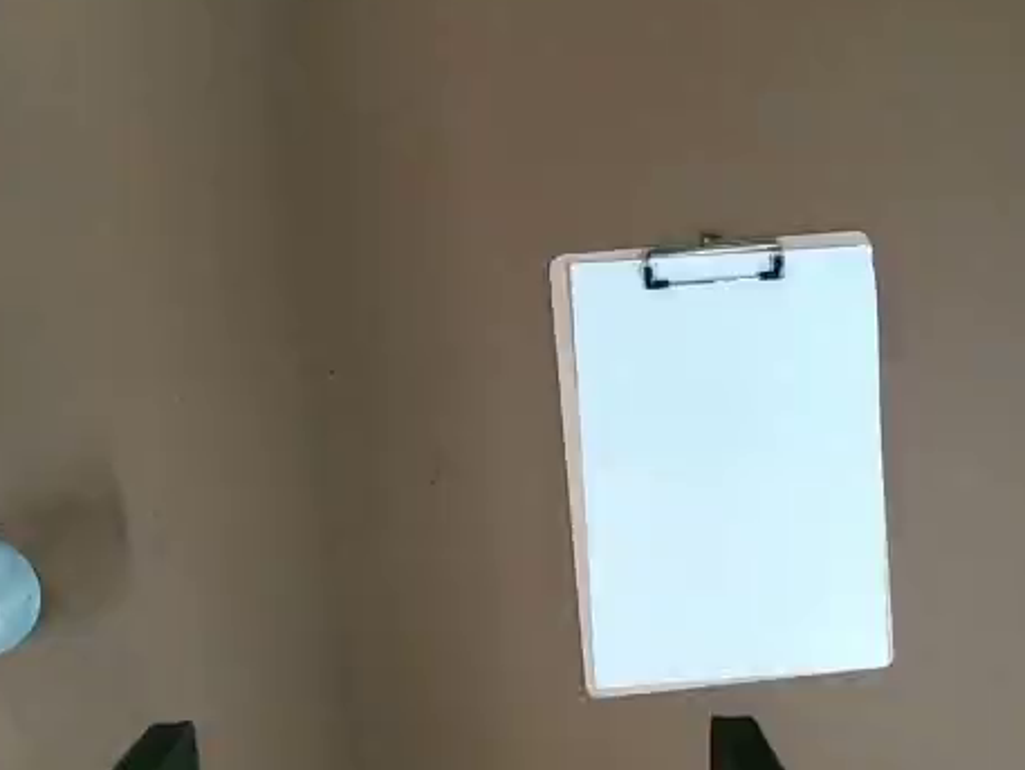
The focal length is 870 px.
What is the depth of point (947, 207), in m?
0.599
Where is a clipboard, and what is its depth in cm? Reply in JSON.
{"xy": [718, 360], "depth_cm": 59.7}
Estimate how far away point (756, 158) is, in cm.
59.3
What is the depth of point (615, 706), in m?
0.612
